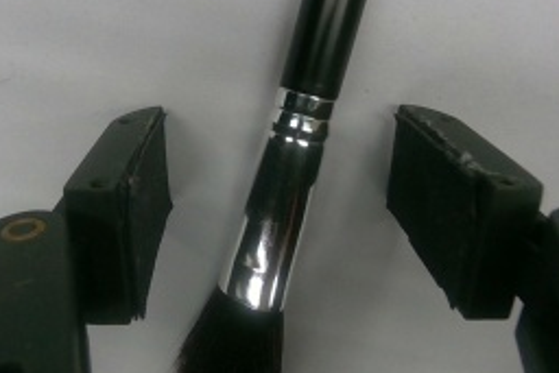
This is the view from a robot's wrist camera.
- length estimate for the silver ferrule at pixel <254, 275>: 5 centimetres
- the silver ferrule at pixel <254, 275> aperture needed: 1 centimetre
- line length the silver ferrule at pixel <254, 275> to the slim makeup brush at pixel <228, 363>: 2 centimetres
